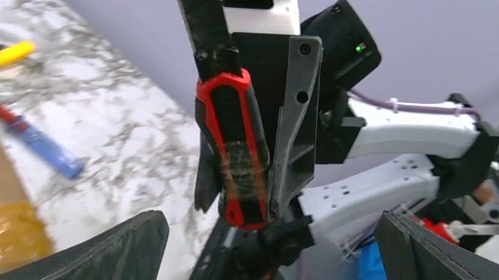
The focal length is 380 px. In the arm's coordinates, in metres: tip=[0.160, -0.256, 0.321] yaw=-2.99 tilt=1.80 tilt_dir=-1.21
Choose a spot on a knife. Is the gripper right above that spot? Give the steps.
Knife: at (234, 149)
Where the gripper would land: below the image
Error right in the image ~ -0.011 m
Error up in the image ~ 0.073 m
Image right, in the arm's axes = (cos(yaw), sin(yaw)) = (cos(-2.99), sin(-2.99)) = (-0.989, -0.151)
Image up, in the arm's axes = (-sin(yaw), cos(yaw)) = (0.151, -0.989)
Move = error right * image right + error up * image up = -0.011 * (-0.989, -0.151) + 0.073 * (0.151, -0.989) = (0.022, -0.071) m
New position = tip + move = (0.160, -0.256) + (0.022, -0.071) = (0.182, -0.327) m
Length of the move = sqrt(0.022**2 + (-0.071)**2) = 0.074 m
Lined up (within 0.02 m)? 0.074 >= 0.02, so no
